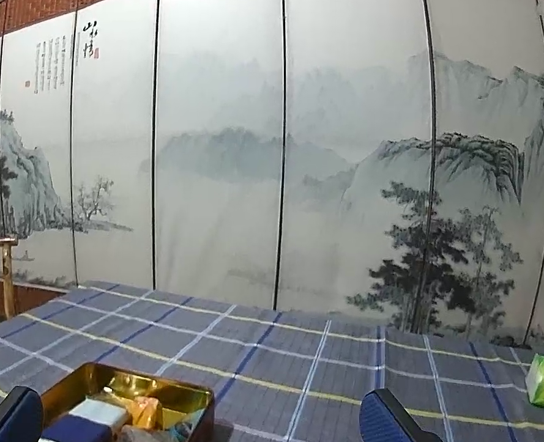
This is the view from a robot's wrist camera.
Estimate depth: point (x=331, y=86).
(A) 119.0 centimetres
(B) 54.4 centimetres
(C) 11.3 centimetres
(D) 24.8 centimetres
(A) 119.0 centimetres
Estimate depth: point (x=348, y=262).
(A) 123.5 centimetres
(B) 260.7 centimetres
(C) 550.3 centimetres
(A) 123.5 centimetres
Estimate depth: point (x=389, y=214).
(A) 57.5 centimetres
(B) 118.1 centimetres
(B) 118.1 centimetres
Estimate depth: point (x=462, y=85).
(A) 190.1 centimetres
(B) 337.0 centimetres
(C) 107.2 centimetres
(C) 107.2 centimetres
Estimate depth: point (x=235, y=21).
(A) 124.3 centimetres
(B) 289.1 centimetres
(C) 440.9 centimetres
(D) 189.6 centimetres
(A) 124.3 centimetres
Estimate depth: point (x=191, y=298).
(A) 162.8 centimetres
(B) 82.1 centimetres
(B) 82.1 centimetres
